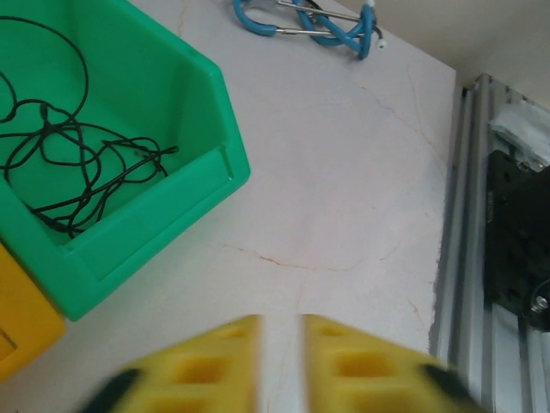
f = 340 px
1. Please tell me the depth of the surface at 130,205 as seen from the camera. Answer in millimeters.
approximately 150mm
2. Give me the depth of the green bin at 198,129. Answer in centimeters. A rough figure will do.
approximately 20cm
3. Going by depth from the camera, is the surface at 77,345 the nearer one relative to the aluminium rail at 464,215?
yes
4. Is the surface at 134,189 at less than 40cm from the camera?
yes
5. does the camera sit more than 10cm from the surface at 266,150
yes
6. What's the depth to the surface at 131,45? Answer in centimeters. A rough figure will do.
approximately 19cm
